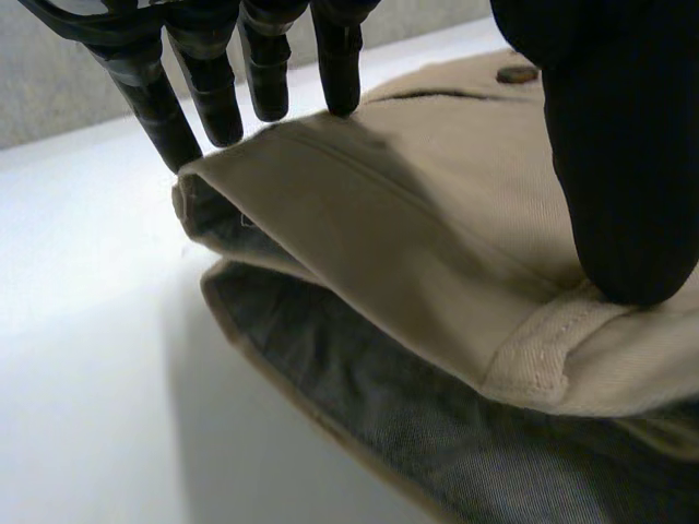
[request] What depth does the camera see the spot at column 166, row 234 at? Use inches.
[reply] About 10.9 in.
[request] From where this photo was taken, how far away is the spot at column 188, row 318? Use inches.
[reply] About 7.8 in.
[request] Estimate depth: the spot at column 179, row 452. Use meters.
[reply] About 0.141 m.
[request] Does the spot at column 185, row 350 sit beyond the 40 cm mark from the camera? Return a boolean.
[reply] False
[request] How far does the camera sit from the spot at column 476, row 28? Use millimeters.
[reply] About 752 mm.
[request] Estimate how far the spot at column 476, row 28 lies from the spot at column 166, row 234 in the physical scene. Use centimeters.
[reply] About 70.8 cm.
